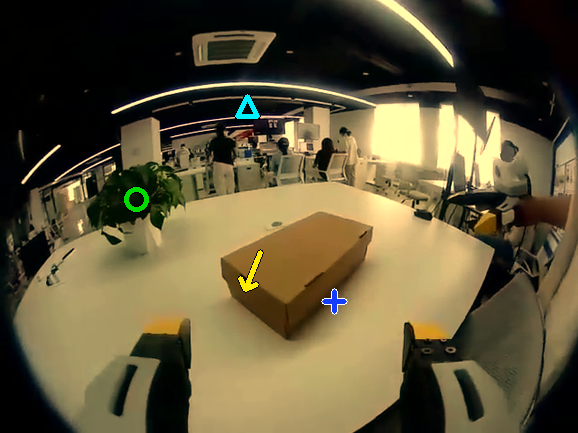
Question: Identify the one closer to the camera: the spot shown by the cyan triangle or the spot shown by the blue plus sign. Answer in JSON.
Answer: {"answer": "spot shown by the blue plus sign"}

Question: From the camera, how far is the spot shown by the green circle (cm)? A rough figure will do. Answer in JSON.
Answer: {"answer_cm": 38}

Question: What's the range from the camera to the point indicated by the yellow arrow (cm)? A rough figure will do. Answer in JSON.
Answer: {"answer_cm": 29}

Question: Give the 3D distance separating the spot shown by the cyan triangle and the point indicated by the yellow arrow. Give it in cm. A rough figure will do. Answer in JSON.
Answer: {"answer_cm": 643}

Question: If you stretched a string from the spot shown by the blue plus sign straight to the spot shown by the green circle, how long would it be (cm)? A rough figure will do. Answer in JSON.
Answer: {"answer_cm": 57}

